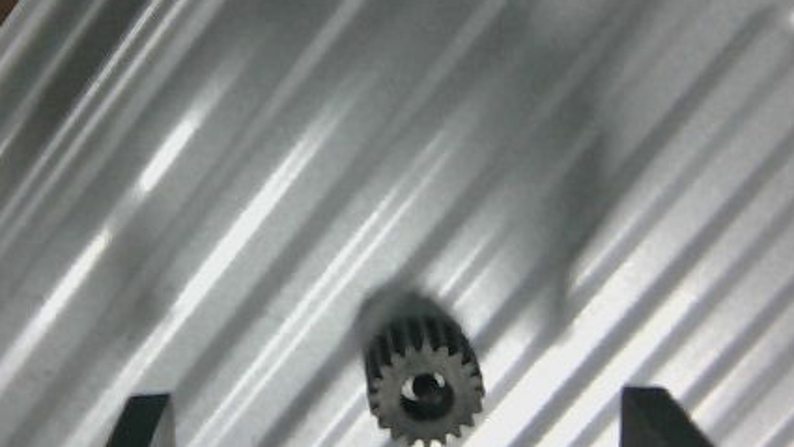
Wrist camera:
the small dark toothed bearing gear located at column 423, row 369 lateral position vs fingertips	5 mm right
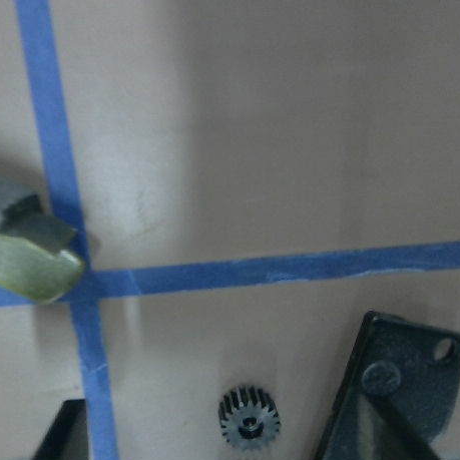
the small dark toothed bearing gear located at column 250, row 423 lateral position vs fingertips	12 mm right
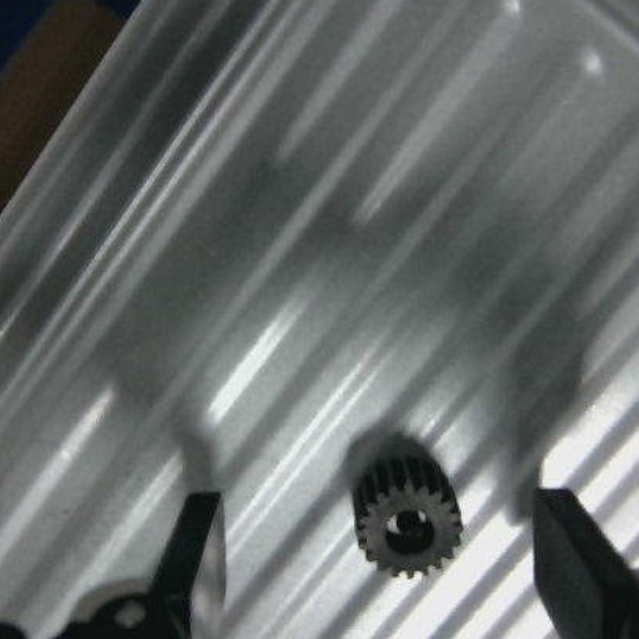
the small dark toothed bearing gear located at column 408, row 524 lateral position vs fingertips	6 mm right
